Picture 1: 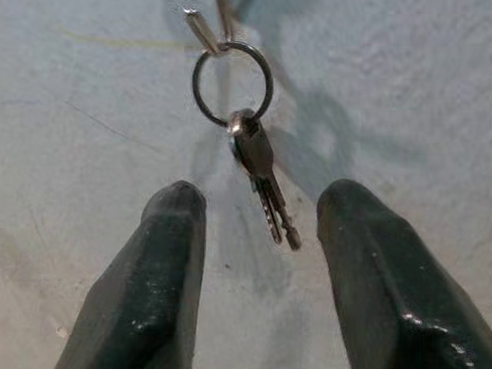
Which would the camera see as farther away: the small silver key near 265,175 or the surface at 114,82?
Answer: The surface at 114,82.
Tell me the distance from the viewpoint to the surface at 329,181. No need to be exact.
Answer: About 13 cm.
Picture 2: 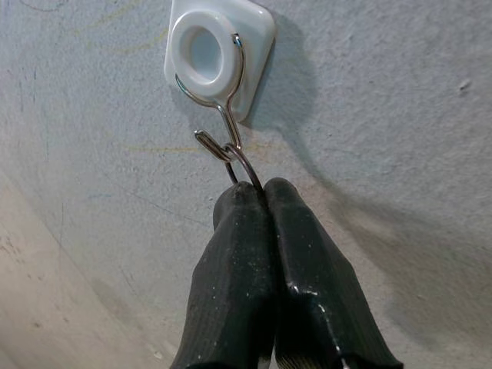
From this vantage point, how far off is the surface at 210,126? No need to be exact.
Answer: About 14 cm.
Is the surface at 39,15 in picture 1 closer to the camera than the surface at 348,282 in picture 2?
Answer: Nope.
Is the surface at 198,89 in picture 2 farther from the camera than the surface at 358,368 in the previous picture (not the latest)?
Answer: Yep.
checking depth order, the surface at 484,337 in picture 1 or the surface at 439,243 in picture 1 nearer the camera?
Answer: The surface at 484,337 in picture 1.
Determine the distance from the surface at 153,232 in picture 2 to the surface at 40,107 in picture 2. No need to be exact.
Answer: About 12 cm.
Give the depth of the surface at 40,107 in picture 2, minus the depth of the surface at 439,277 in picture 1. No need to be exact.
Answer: 14 cm.
